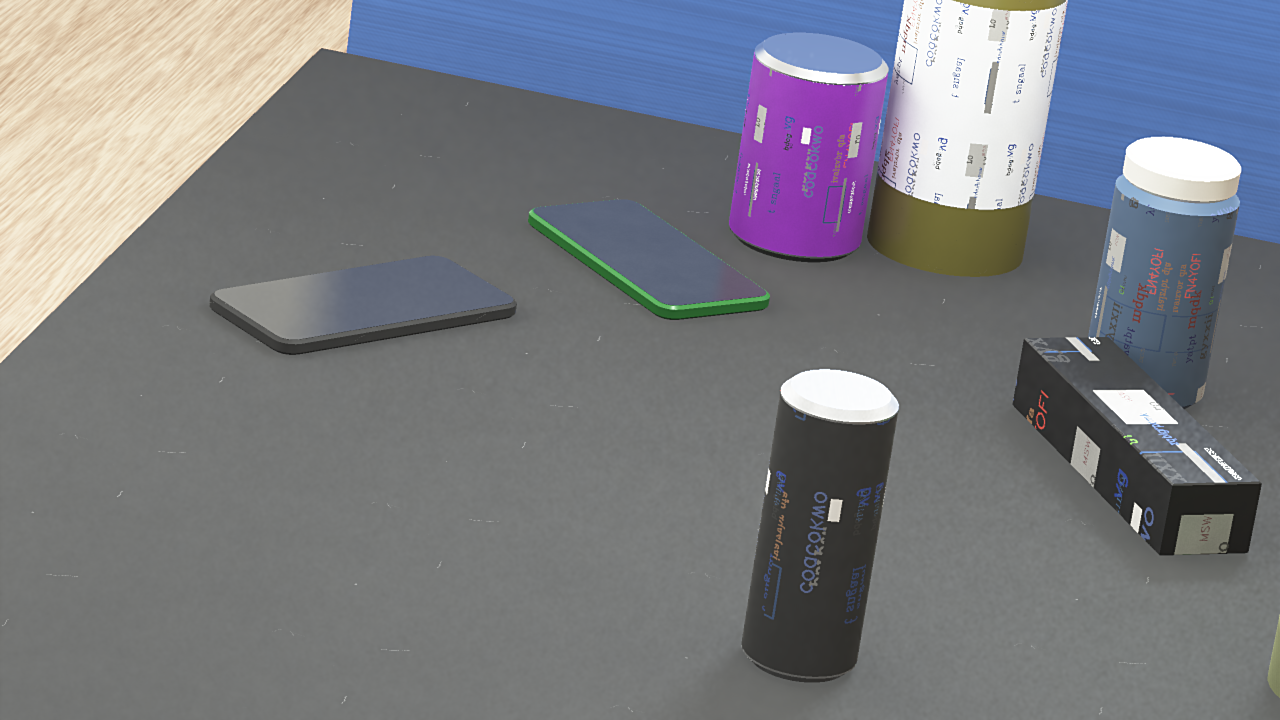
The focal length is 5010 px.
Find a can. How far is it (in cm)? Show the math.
Pixel: (808, 147)
Edges: (791, 260), (825, 35)
Size in pixels = sqrt((825 - 791)**2 + (260 - 35)**2) = 228 px
Physical size ~ 12.6 cm
Distance = focal length * physical size / size in pixels = 5010 * 12.6 / 228 = 276.9 cm
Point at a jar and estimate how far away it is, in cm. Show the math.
Pixel: (1168, 260)
Edges: (1144, 370), (1187, 140)
Size in pixels = sqrt((1187 - 1144)**2 + (370 - 140)**2) = 234 px
Physical size ~ 12.1 cm
Distance = focal length * physical size / size in pixels = 5010 * 12.1 / 234 = 259.1 cm
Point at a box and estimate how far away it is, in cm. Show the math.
Pixel: (1137, 446)
Edges: (1095, 488), (1176, 403)
Size in pixels = sqrt((1176 - 1095)**2 + (488 - 403)**2) = 117 px
Physical size ~ 6.2 cm
Distance = focal length * physical size / size in pixels = 5010 * 6.2 / 117 = 265.5 cm
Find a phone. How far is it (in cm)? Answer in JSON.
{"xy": [362, 304], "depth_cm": 257.9}
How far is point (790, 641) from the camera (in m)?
2.24
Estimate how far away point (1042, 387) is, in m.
2.56
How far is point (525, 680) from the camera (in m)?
2.21
